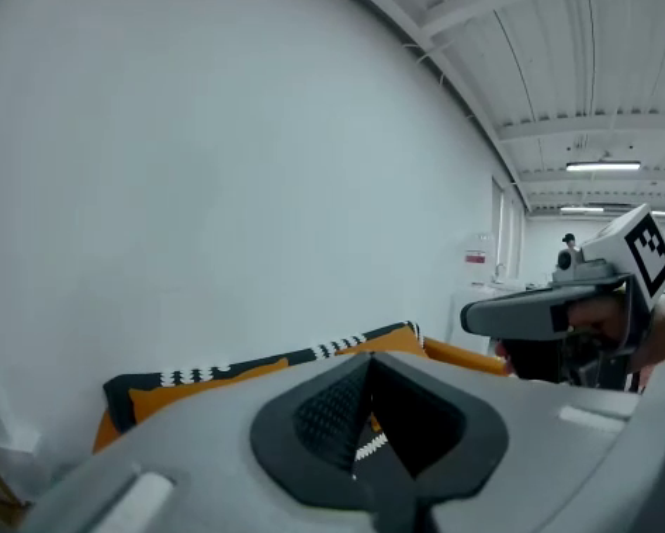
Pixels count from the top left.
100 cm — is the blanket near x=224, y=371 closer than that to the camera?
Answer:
yes
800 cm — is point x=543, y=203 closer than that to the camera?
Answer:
yes
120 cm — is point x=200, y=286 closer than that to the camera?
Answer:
yes
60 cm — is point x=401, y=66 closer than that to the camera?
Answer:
no
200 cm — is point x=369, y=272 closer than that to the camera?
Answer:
yes
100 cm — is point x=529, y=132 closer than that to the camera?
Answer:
no
